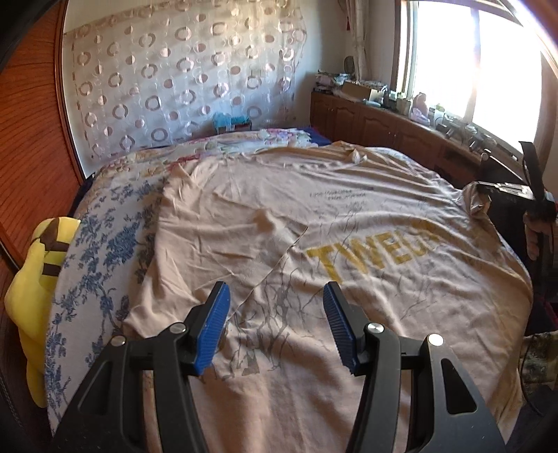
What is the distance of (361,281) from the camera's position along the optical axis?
0.578 feet

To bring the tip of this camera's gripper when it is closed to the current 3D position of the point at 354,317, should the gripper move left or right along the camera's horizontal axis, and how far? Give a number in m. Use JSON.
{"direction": "right", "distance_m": 0.033}

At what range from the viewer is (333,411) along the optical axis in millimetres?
99

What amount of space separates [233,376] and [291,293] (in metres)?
0.08

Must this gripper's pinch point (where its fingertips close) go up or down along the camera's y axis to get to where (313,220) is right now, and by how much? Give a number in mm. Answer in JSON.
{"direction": "up", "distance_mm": 48}

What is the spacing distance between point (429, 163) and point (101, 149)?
265.5 cm

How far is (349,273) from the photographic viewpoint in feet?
0.61

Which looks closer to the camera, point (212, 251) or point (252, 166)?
point (212, 251)

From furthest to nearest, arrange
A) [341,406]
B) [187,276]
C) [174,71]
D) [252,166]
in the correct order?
[174,71]
[252,166]
[187,276]
[341,406]

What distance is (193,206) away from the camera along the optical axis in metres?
0.24

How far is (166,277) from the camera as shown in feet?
0.51

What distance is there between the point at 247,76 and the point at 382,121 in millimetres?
1256

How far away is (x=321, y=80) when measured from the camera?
175.4 centimetres

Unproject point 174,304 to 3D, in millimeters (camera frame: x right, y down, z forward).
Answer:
(-79, 56, 143)

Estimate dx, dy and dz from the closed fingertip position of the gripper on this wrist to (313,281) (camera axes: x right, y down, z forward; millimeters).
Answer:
(31, 8, 48)

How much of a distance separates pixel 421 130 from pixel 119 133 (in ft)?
7.88

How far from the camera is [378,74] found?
4.862ft

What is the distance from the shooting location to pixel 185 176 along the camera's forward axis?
0.28 metres

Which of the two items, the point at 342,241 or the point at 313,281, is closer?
the point at 313,281

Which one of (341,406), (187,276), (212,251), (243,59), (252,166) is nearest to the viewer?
(341,406)

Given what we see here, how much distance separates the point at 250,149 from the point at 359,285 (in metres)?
1.09

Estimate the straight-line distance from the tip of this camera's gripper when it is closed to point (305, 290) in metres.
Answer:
0.05

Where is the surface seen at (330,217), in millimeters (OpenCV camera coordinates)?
(63, -17, 246)

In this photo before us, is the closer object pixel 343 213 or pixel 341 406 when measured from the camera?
pixel 341 406

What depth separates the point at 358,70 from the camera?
1552mm

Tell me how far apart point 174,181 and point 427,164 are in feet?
4.69

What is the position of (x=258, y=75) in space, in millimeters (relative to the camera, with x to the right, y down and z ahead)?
(-176, -1460, 1608)
